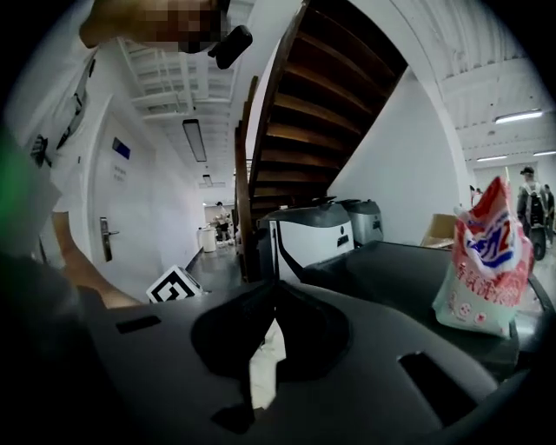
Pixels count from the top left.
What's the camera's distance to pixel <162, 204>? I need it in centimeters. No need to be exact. 165
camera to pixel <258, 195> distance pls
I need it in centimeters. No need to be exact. 174
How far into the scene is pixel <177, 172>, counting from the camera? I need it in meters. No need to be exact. 2.37
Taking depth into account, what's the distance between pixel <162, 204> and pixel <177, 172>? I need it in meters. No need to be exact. 1.13
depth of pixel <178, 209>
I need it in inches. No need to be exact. 93
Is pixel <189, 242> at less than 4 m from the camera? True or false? true
